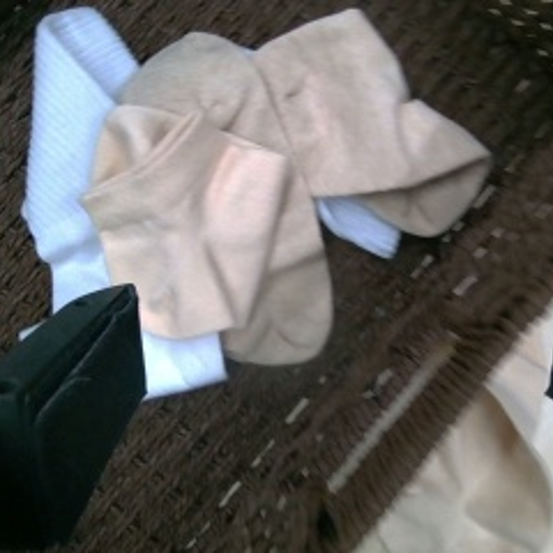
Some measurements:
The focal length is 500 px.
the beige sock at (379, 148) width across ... 6.1 cm
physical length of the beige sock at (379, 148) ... 11.9 cm
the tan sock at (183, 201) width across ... 8.2 cm
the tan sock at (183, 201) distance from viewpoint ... 20.4 cm
